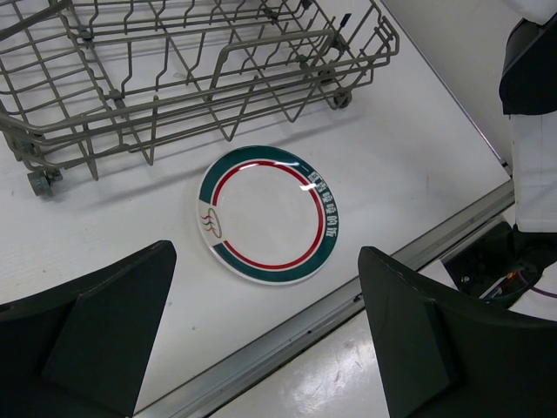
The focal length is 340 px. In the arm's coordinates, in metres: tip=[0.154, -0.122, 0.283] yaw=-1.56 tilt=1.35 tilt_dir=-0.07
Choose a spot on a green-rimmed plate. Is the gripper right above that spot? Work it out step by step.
Green-rimmed plate: at (271, 213)
Where the gripper would land: (188, 327)
Error right in the image ≈ 0.091 m
Error up in the image ≈ 0.153 m
Image right, in the arm's axes = (cos(yaw), sin(yaw)) = (cos(-1.56), sin(-1.56)) = (0.011, -1.000)
Image up, in the arm's axes = (-sin(yaw), cos(yaw)) = (1.000, 0.011)
Move = error right × image right + error up × image up = 0.091 × (0.011, -1.000) + 0.153 × (1.000, 0.011) = (0.154, -0.089) m
Goal = tip + move = (0.154, -0.122) + (0.154, -0.089) = (0.308, -0.211) m
Distance to move = √(0.154² + (-0.089)²) = 0.178 m
Lined up (within 0.02 m)? 0.178 ≥ 0.02, so no
